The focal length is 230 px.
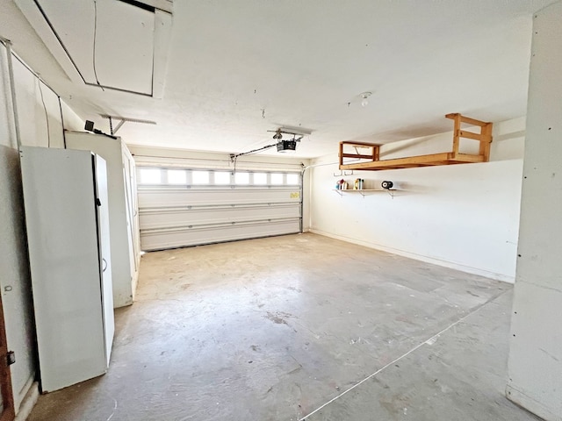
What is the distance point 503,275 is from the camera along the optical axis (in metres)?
3.43

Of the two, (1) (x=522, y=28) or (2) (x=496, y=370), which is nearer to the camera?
(1) (x=522, y=28)

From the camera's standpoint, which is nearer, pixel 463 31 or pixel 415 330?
pixel 463 31

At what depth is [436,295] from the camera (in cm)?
301

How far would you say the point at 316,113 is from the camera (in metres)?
2.86

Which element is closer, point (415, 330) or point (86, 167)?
point (86, 167)

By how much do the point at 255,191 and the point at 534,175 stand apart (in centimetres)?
570

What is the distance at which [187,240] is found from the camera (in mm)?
5695

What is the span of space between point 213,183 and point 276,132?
9.45ft

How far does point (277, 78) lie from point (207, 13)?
0.81 m

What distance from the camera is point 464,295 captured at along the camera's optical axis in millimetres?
3004

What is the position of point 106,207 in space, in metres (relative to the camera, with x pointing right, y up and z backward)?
(-1.47, 0.03, -1.93)

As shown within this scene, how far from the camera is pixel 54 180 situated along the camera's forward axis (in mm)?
1520

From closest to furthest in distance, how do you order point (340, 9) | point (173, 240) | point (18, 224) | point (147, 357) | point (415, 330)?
point (340, 9) < point (18, 224) < point (147, 357) < point (415, 330) < point (173, 240)

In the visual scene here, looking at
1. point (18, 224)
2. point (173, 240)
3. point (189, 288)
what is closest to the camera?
point (18, 224)

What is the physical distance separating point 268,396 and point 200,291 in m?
1.91

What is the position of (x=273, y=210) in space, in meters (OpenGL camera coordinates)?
(-0.23, 0.01, -6.91)

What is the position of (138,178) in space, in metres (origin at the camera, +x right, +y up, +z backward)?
(-3.18, 0.71, -5.09)

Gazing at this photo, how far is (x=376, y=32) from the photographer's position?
1354 mm

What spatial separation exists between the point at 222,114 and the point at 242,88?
823 millimetres

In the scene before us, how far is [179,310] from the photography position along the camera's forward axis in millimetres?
2637

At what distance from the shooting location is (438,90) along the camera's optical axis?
86.2 inches

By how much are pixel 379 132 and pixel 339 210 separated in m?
2.84
